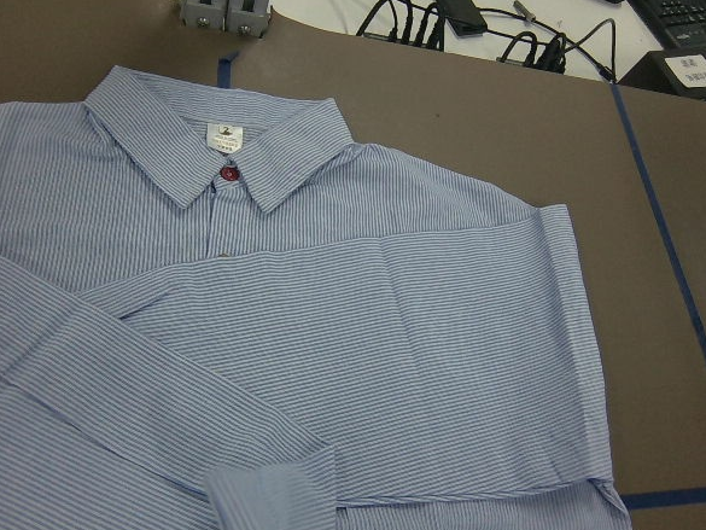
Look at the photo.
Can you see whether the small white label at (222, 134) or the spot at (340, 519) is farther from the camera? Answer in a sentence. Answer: The small white label at (222, 134) is farther.
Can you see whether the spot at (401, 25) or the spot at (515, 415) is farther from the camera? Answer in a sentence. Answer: The spot at (401, 25) is farther.
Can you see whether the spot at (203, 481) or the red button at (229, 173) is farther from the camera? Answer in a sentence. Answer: The red button at (229, 173) is farther.
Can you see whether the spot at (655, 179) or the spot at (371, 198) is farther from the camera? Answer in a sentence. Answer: The spot at (655, 179) is farther.
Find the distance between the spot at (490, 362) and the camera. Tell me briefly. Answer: Depth: 400 millimeters.
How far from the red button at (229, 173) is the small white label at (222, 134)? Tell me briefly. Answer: Roughly 34 millimeters in a straight line.
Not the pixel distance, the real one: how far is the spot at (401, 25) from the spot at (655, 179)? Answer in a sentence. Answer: It's about 338 millimeters.
